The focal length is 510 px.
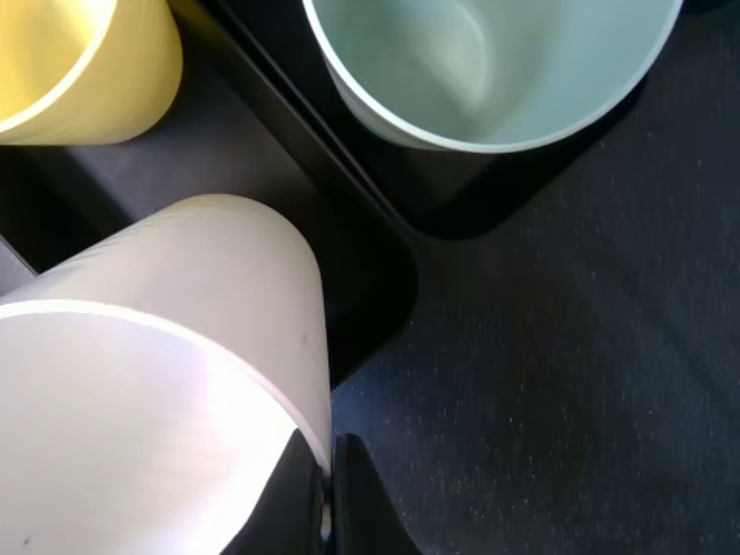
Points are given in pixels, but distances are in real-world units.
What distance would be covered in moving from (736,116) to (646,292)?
7.0cm

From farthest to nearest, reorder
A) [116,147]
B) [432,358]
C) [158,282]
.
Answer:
1. [432,358]
2. [116,147]
3. [158,282]

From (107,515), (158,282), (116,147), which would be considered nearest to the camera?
(158,282)

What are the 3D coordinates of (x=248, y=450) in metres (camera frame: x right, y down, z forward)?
(-0.030, 0.043, 0.121)

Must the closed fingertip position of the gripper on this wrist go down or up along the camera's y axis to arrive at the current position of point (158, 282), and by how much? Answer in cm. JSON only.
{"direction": "up", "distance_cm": 3.5}

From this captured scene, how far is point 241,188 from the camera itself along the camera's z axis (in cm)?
17.8

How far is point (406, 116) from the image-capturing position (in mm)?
181

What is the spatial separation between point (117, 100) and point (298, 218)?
7.7 centimetres

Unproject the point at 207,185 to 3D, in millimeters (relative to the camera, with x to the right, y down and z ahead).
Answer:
(-58, -33, 177)

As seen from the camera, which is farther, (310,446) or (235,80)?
(235,80)

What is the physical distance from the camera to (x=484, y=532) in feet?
0.695

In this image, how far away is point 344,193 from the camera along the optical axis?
0.603ft

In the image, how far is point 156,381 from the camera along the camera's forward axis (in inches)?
4.97

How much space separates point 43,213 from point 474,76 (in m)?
0.161

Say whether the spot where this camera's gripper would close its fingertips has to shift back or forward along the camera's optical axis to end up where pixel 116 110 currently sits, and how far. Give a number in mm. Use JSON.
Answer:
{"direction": "forward", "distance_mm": 26}

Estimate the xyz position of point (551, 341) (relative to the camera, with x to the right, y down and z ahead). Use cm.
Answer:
(7.0, 2.5, 20.2)

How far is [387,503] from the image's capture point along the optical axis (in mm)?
73

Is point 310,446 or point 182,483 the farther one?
point 182,483

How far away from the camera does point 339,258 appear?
7.37 inches

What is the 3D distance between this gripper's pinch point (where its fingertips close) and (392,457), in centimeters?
11.3

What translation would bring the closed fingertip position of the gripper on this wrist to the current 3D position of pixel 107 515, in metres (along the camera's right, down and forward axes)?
(-0.047, 0.015, 0.005)

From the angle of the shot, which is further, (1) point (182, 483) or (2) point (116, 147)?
(2) point (116, 147)

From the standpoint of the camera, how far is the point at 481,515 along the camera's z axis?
210 millimetres

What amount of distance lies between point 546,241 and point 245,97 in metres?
0.122

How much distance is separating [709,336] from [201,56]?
0.720ft

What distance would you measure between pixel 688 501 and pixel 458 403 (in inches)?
4.25

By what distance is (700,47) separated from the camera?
0.624ft
